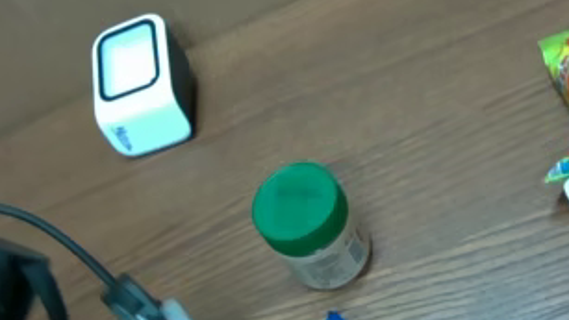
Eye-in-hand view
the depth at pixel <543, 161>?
457 millimetres.

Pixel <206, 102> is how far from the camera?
661 millimetres.

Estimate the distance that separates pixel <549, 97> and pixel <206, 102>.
348 millimetres.

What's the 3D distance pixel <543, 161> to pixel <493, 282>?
107 millimetres.

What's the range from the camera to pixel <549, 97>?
488 millimetres.

